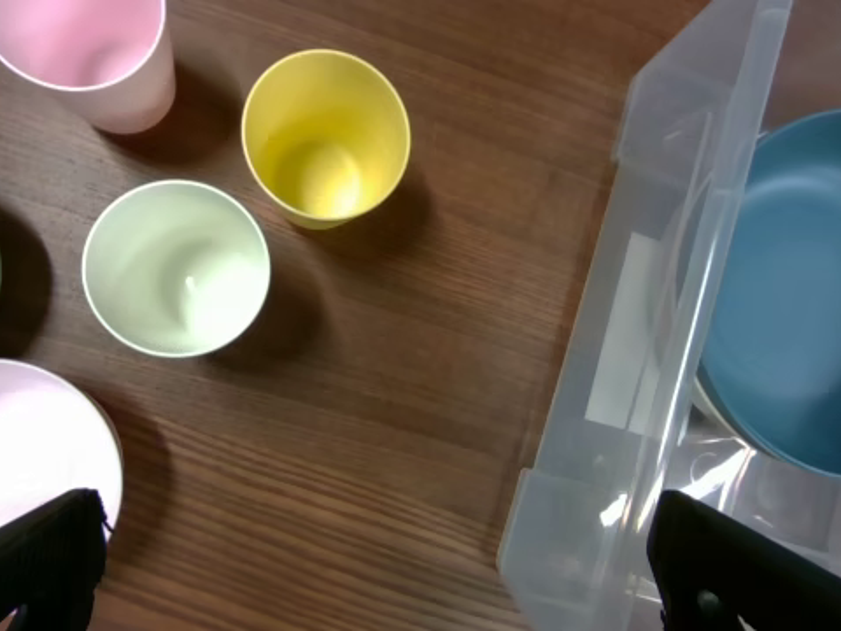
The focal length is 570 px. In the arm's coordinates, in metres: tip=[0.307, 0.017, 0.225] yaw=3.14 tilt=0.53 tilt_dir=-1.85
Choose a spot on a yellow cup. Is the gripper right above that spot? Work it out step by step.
Yellow cup: pixel (328, 132)
Going straight down, the gripper lands at: (314, 395)
Error right in the image ~ 0.006 m
Error up in the image ~ 0.151 m
Image right, in the arm's axes = (cos(yaw), sin(yaw)) = (cos(3.14), sin(3.14)) = (-1.000, 0.002)
Image up, in the arm's axes = (-sin(yaw), cos(yaw)) = (-0.002, -1.000)
Move = error right * image right + error up * image up = 0.006 * (-1.000, 0.002) + 0.151 * (-0.002, -1.000) = (-0.006, -0.151) m
Goal = tip + move = (0.307, 0.017) + (-0.006, -0.151) = (0.301, -0.134) m
Length of the move = sqrt((-0.006)**2 + (-0.151)**2) = 0.151 m
Lined up (within 0.02 m)? 0.151 >= 0.02, so no
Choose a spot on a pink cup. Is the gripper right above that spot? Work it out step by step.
Pink cup: pixel (86, 46)
Going straight down, the gripper lands at: (314, 395)
Error right in the image ~ -0.130 m
Error up in the image ~ 0.196 m
Image right, in the arm's axes = (cos(yaw), sin(yaw)) = (cos(3.14), sin(3.14)) = (-1.000, 0.002)
Image up, in the arm's axes = (-sin(yaw), cos(yaw)) = (-0.002, -1.000)
Move = error right * image right + error up * image up = -0.130 * (-1.000, 0.002) + 0.196 * (-0.002, -1.000) = (0.130, -0.196) m
Goal = tip + move = (0.307, 0.017) + (0.130, -0.196) = (0.437, -0.179) m
Length of the move = sqrt(0.130**2 + (-0.196)**2) = 0.235 m
Lined up (within 0.02 m)? 0.235 >= 0.02, so no
